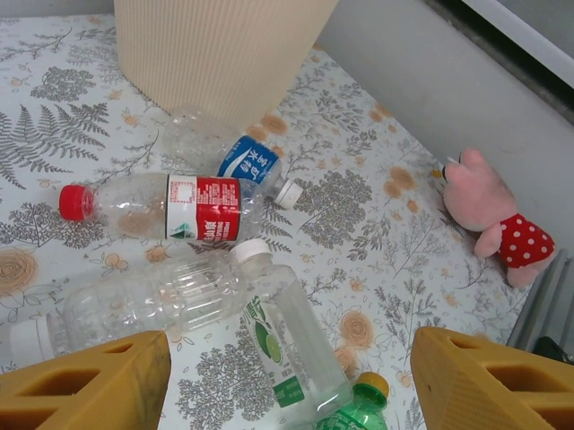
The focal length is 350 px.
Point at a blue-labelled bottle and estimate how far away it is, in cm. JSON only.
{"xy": [213, 150], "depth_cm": 37.2}
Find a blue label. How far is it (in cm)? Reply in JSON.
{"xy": [249, 160], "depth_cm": 37.1}
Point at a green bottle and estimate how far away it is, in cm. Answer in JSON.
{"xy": [361, 414], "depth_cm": 28.3}
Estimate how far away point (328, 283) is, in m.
0.396
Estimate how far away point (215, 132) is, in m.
0.379
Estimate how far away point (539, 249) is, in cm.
48.4
